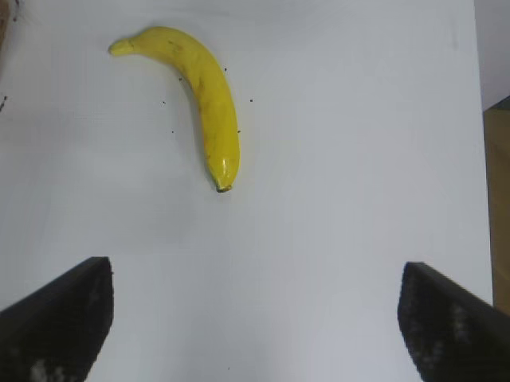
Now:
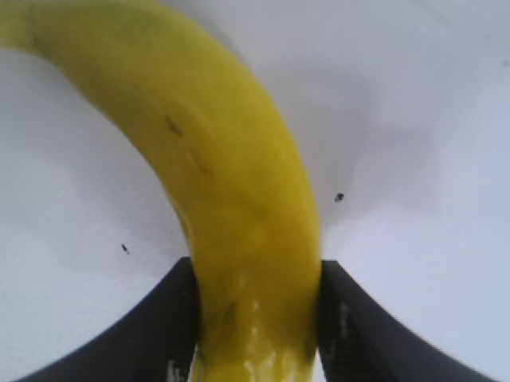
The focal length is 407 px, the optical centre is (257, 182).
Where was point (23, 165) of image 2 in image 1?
[117, 74]
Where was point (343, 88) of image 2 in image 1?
[227, 24]
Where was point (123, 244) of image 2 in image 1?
[158, 98]
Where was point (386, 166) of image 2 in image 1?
[251, 49]
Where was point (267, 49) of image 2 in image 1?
[196, 16]
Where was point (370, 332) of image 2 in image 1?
on the gripper
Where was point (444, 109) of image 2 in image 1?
[266, 24]
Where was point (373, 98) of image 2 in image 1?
[239, 25]
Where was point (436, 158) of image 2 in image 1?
[268, 42]
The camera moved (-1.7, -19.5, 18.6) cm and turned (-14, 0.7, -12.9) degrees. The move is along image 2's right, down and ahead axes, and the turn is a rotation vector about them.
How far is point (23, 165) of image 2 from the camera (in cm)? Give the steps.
In image 1: (117, 74)
Lens distortion: small
Without the rotation = (117, 74) rotated by (14, -0.7, 12.9) degrees = (138, -77)
Parallax in y = -77 - 165 = -242 px
Pixels from centre = -77 - 182 = -259 px
Depth = (focal length · move down - pixels from centre · move ahead) / parallax = (407 · (-19.5) - (-259) · 18.6) / (-242) = (-7936.5 - (-4817.4)) / (-242) = -3119.1 / (-242) = 12.9 cm
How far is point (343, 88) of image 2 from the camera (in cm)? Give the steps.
In image 1: (227, 24)
Lens distortion: small
Without the rotation = (227, 24) rotated by (14, -0.7, 12.9) degrees = (271, -108)
Parallax in y = -108 - 88 = -196 px
Pixels from centre = -108 - 182 = -290 px
Depth = (focal length · move down - pixels from centre · move ahead) / parallax = (407 · (-19.5) - (-290) · 18.6) / (-196) = (-7936.5 - (-5394)) / (-196) = -2542.5 / (-196) = 13.0 cm
